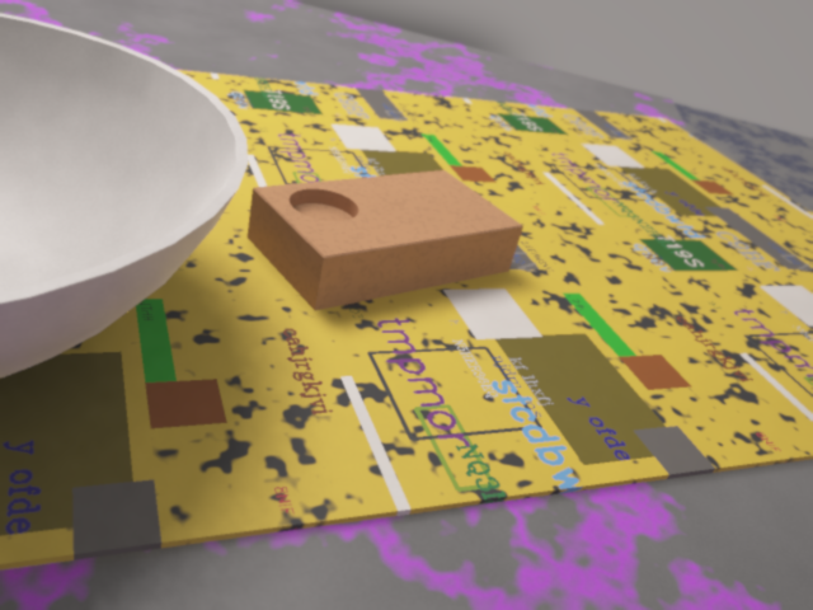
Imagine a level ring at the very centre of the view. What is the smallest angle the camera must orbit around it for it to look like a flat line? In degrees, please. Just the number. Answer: 32
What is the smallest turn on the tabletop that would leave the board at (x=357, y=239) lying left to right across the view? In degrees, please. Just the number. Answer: 36
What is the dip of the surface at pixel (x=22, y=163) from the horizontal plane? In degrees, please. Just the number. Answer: 43
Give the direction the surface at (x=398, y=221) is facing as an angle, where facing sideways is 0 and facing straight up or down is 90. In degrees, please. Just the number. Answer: 90
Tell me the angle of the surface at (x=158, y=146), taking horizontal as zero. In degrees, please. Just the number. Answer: 59
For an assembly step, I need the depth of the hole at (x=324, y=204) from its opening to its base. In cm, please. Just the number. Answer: 0.6
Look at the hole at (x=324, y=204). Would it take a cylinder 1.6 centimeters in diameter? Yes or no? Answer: Yes
